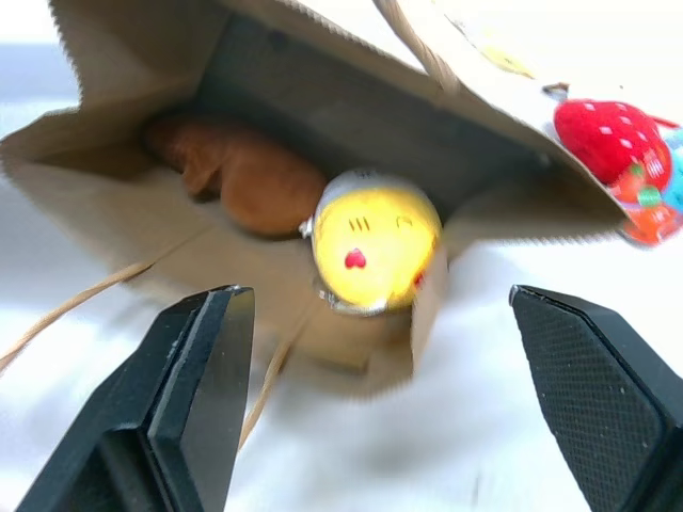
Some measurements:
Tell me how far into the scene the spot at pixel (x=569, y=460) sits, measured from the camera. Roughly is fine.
8 centimeters from the camera.
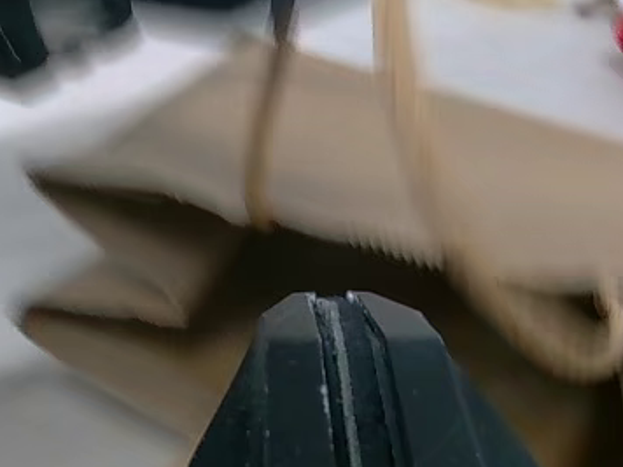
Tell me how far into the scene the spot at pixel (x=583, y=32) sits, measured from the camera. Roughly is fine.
50 centimeters from the camera.
